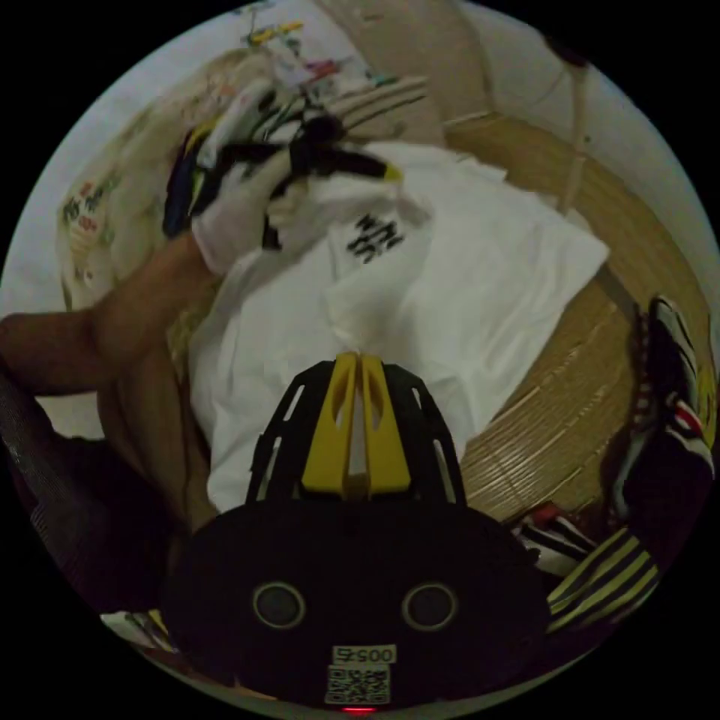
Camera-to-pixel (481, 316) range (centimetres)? It's 18.4 centimetres away.
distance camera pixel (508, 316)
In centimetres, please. The depth is 17.6 centimetres.
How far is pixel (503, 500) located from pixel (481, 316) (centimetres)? They're about 18.6 centimetres apart.
